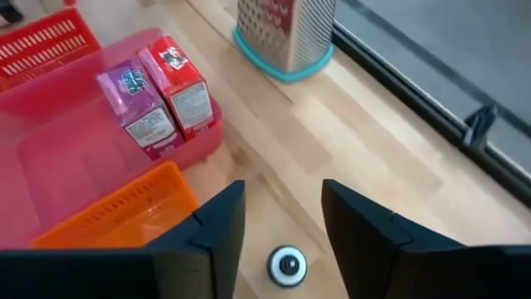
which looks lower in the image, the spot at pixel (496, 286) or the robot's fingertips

The spot at pixel (496, 286)

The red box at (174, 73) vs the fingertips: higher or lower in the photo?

Higher

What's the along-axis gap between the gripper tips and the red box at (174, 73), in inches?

Approx. 6.6 inches

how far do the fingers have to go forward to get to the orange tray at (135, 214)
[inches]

Approx. 6.7 inches

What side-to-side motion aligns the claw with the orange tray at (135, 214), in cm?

16.1 centimeters to the left

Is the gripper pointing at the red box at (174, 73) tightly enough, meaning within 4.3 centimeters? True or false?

False

